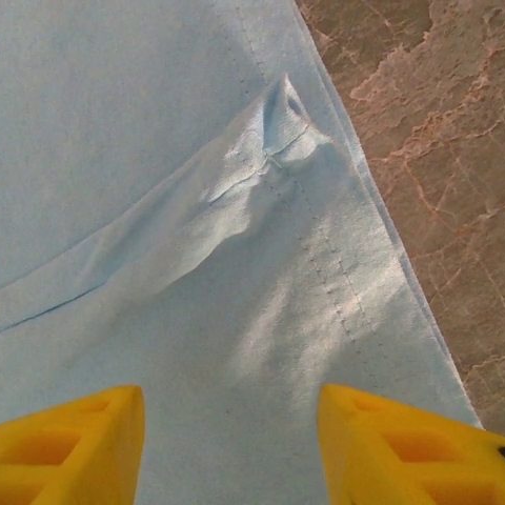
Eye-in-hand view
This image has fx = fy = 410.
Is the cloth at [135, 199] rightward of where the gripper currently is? nope
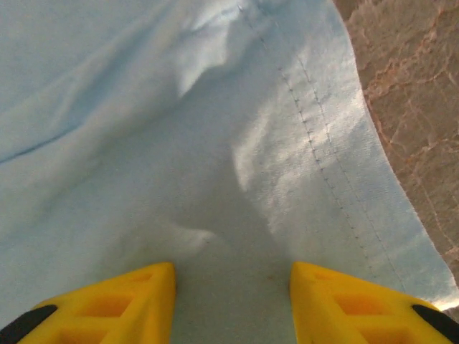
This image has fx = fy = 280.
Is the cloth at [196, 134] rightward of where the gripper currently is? nope
